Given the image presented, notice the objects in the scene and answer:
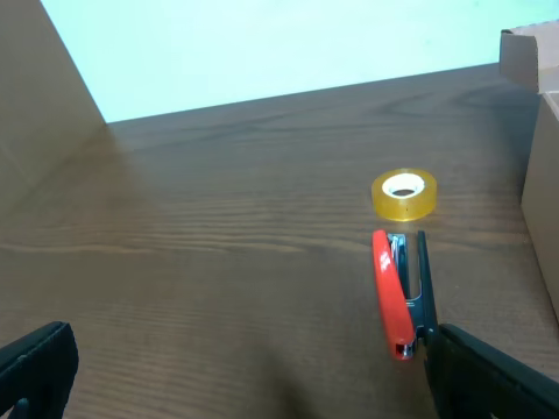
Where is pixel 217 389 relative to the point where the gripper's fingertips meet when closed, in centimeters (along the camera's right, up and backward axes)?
(-3.4, -8.8, -15.8)

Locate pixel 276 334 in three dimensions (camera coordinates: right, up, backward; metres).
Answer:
(-0.003, -0.092, -0.277)

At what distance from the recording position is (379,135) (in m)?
0.460

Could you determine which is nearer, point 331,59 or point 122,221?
point 122,221

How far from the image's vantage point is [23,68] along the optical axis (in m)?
0.558

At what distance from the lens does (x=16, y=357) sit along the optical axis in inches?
2.74

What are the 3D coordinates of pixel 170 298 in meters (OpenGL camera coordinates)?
(-0.097, -0.079, -0.327)

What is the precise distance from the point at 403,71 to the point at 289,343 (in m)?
0.456

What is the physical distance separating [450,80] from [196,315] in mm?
453

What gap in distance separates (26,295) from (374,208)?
1.196 ft

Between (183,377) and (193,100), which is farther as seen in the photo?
(193,100)

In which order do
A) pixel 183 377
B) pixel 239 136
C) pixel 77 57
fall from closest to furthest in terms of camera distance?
1. pixel 183 377
2. pixel 239 136
3. pixel 77 57

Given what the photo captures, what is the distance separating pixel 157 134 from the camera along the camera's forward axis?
0.623 m

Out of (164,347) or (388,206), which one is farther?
(388,206)

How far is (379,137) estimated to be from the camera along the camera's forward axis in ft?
1.493

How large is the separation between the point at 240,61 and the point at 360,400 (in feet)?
1.717

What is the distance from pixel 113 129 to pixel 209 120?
0.211 metres

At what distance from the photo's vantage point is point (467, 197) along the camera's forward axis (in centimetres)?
34.6

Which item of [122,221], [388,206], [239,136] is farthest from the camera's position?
[239,136]

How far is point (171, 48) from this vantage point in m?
0.606

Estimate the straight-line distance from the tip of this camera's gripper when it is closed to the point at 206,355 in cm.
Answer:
20.0

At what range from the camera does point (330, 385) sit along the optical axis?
0.791 feet

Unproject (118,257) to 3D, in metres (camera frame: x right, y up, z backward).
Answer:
(-0.171, -0.051, -0.388)

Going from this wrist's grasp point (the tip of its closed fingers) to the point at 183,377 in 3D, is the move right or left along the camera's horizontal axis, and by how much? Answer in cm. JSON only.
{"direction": "left", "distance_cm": 6.0}

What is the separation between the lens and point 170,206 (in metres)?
0.442

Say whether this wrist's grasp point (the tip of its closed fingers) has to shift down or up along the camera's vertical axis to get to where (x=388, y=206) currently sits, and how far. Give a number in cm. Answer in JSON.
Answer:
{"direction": "up", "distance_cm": 3.6}

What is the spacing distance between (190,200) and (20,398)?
1.239 feet
